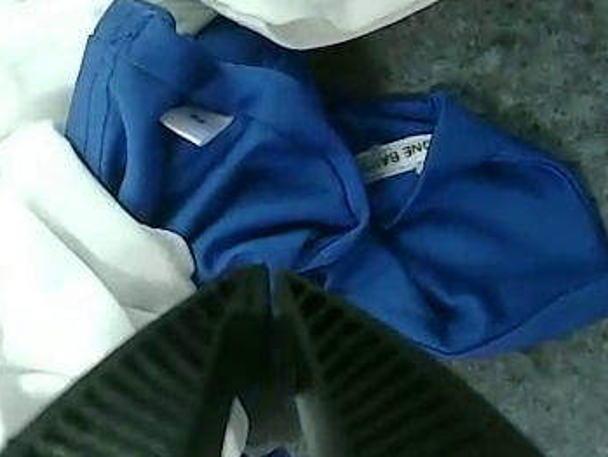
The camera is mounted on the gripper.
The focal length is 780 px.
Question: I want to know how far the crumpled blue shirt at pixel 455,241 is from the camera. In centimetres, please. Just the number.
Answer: 23.8

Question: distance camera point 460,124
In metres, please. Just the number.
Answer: 0.224

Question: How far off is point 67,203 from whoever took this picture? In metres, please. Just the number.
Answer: 0.207

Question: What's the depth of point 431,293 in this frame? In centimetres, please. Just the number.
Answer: 23.1

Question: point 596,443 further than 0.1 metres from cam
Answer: yes

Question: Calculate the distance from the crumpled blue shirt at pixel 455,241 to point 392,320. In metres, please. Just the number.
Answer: 0.032

